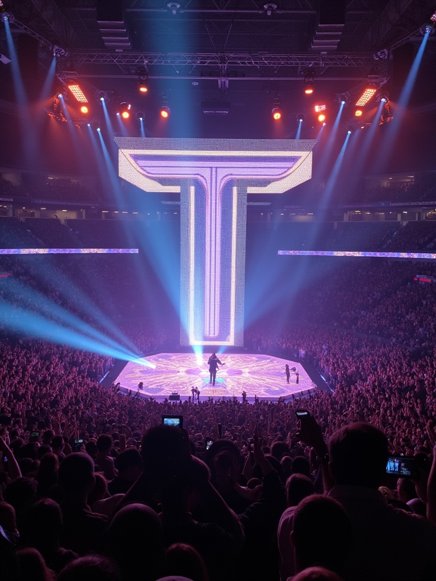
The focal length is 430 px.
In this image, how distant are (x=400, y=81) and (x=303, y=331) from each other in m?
16.6

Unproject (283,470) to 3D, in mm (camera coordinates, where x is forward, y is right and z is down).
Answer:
(5078, 775, 2125)

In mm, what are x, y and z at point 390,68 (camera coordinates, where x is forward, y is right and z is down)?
(21344, 8563, -11046)

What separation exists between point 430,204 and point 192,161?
18.6 metres

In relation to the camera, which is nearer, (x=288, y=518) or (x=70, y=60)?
(x=288, y=518)

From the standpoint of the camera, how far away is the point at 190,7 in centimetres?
1428

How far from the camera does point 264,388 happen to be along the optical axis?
64.8 feet

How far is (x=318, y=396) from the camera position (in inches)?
611

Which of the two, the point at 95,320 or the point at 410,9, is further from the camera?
the point at 95,320

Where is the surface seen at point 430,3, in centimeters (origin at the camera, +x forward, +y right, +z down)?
(1427, 706, -955)

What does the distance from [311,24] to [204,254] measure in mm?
11170

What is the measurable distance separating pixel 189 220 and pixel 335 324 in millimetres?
13300

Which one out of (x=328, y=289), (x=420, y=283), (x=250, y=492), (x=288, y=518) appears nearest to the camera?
(x=288, y=518)

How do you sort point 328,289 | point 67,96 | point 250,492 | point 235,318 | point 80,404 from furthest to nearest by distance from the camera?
point 328,289, point 235,318, point 67,96, point 80,404, point 250,492

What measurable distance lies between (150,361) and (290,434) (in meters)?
16.0

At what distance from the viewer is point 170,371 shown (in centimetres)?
2211

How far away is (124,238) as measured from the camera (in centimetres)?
3875

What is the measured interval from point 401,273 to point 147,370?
19.5 metres

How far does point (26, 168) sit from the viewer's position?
109ft

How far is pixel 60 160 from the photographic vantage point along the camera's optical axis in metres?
36.7

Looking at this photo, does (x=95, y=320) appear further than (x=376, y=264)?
No

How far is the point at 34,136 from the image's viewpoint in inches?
1336

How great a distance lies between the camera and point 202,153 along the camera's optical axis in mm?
20812
